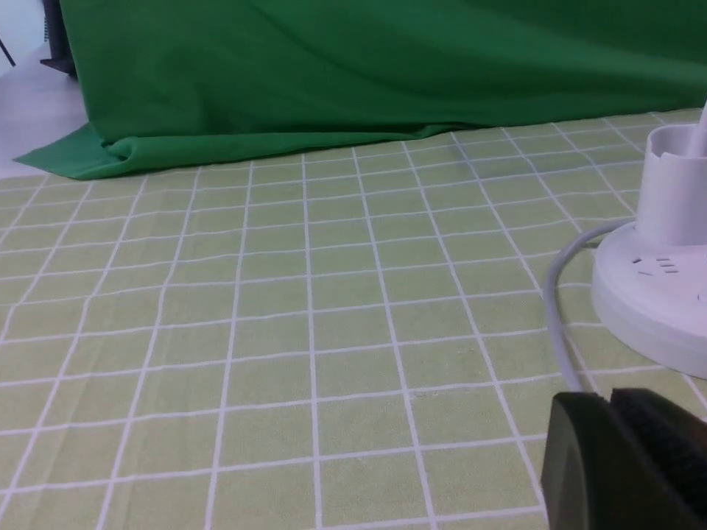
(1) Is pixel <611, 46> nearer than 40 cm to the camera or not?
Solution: No
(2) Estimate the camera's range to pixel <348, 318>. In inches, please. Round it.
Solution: 16 in
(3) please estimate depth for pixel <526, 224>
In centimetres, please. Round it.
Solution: 49 cm
